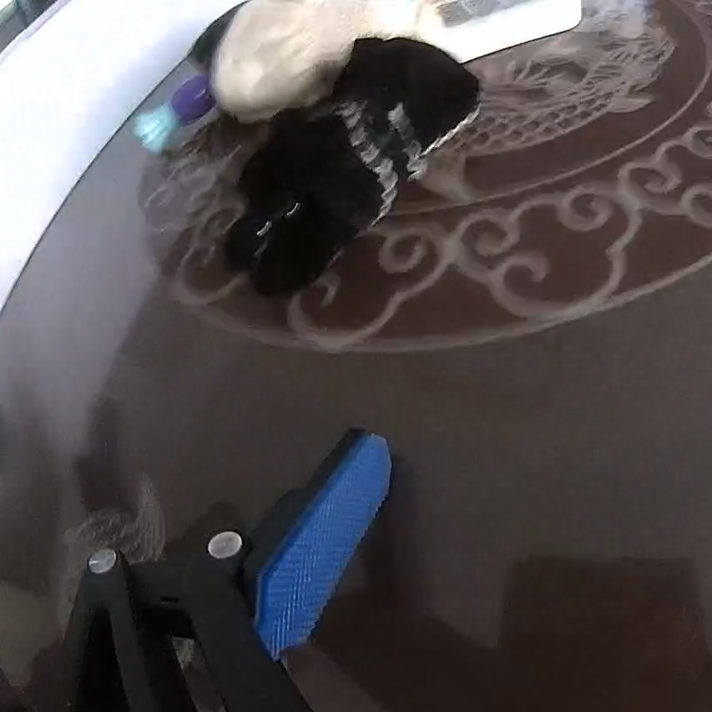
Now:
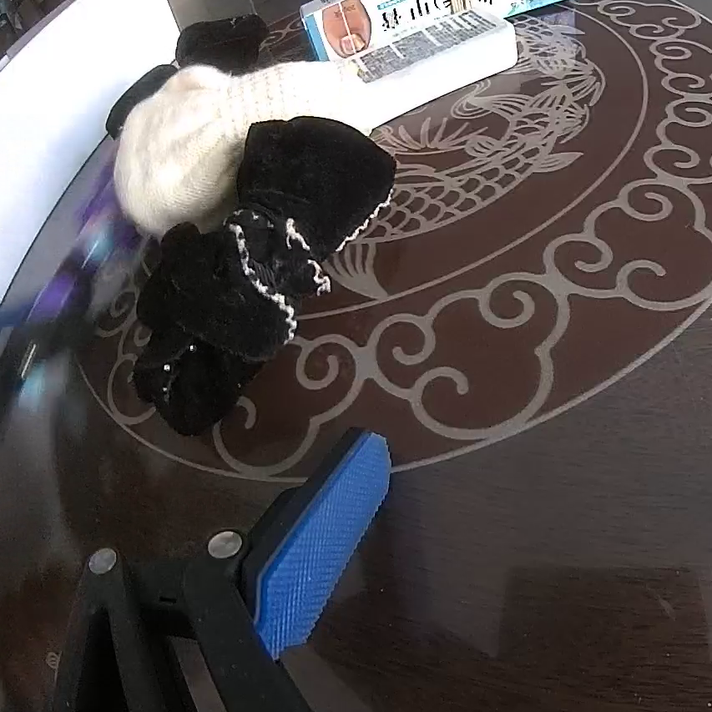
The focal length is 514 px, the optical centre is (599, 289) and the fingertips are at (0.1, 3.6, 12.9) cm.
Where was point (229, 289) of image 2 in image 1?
[338, 155]
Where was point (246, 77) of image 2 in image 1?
[349, 0]
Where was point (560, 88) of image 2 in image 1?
[632, 47]
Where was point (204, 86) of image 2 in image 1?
[311, 1]
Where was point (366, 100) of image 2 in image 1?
[450, 40]
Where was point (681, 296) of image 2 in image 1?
out of view
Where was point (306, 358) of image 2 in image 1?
[392, 245]
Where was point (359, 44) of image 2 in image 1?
out of view
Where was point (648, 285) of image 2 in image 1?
[708, 206]
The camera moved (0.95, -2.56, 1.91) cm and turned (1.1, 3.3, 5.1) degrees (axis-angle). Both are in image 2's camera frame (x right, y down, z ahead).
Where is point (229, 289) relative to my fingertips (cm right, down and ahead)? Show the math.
In image 1: (338, 155)
Lens distortion: too large to triangulate
Depth by eye: about 10.3 cm
Right of the camera: about -9.1 cm
Down from the camera: about 0.0 cm
From the fingertips = (right, down, depth) - fingertips = (-9.1, 0.0, 10.3) - (0.1, 3.6, 12.9) = (-9.2, -3.6, -2.6) cm
If I closed now, would that point be between the fingertips? no
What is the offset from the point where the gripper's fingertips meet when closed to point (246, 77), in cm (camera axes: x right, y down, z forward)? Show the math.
In image 1: (349, 0)
Lens distortion: too large to triangulate
Depth by eye: about 15.0 cm
Right of the camera: about -13.5 cm
Down from the camera: about -8.1 cm
From the fingertips = (right, down, depth) - fingertips = (-13.5, -8.1, 15.0) - (0.1, 3.6, 12.9) = (-13.6, -11.7, 2.1) cm
If I closed now, would that point be between the fingertips? no
